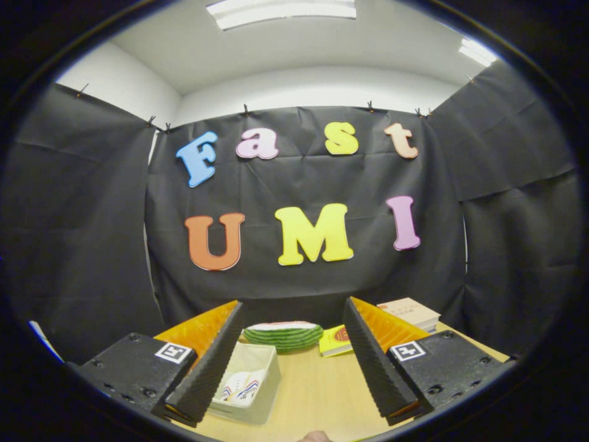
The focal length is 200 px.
### Is pixel (442, 176) more distant from the camera than 0.48 m? Write 1 for yes and 0 for no.
1

### What depth does the camera see pixel (394, 110) at?
Roughly 0.991 m.

### Pixel (354, 108) is how far from the camera?
Roughly 0.990 m.

### Find the distance between pixel (253, 355) and pixel (394, 110).
Roughly 1.589 m.

### From the camera's point of view, is pixel (253, 355) or pixel (223, 261) farther away?
Pixel (223, 261).

### camera to pixel (260, 180) distance pls
Roughly 0.930 m.

